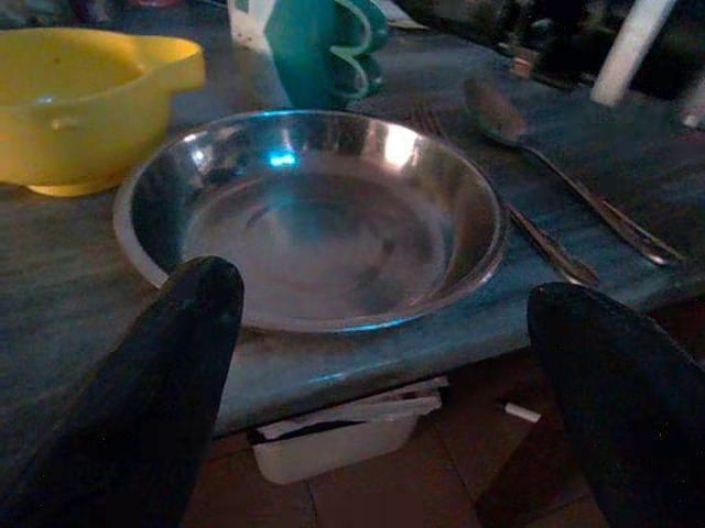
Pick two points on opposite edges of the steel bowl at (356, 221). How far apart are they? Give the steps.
Physical size ≈ 15.6 cm
Edges: (115, 221), (507, 221)
Size in pixels = 507 − 115 = 392 px
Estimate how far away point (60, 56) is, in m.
0.240
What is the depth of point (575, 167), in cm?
28.1
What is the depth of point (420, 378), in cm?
17.5
